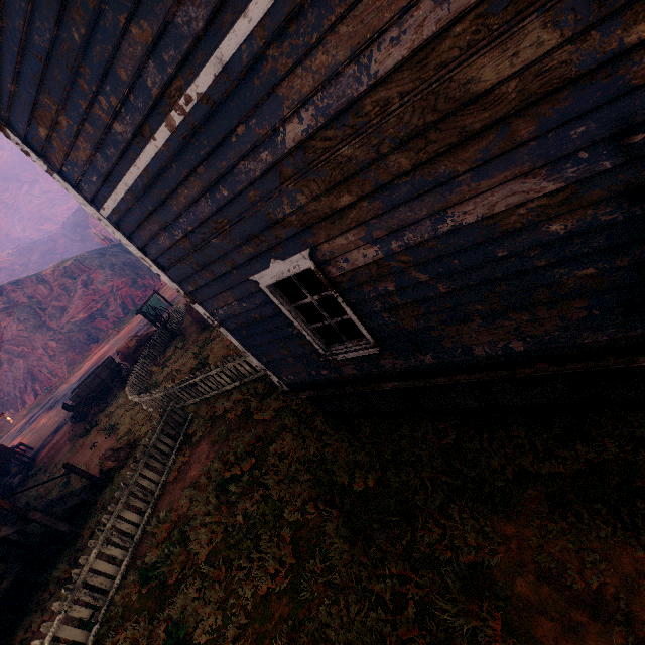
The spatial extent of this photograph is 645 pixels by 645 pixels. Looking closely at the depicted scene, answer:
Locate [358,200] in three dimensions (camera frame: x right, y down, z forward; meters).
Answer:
(0.33, -1.12, 2.95)

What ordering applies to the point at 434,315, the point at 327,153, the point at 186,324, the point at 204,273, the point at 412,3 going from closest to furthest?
the point at 412,3 → the point at 327,153 → the point at 434,315 → the point at 204,273 → the point at 186,324

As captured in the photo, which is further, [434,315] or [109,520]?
[109,520]

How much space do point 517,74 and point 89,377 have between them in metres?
22.3

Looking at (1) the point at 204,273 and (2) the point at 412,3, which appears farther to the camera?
(1) the point at 204,273

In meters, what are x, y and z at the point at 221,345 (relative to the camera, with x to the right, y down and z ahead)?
(-4.07, 0.91, 12.95)

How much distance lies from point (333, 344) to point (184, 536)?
532 centimetres

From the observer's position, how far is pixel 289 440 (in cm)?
679

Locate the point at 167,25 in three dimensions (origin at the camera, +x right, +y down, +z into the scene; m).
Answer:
(-1.17, -2.25, 2.45)

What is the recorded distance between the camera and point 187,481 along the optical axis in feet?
26.2

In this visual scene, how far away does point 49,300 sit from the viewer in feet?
141

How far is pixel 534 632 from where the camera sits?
10.3 feet

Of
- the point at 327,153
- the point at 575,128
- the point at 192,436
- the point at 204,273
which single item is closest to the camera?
the point at 575,128

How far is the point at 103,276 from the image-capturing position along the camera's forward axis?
43.5 m

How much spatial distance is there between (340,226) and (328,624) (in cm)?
477

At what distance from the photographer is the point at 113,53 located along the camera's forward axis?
2719 mm

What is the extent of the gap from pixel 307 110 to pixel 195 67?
3.22 feet

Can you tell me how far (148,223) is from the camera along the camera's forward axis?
4.10m

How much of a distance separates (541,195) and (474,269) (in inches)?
31.9

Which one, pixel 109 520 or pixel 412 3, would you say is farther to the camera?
pixel 109 520

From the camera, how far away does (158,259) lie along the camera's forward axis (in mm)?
4586

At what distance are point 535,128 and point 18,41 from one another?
4.42 m

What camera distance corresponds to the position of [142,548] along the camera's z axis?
23.5 ft
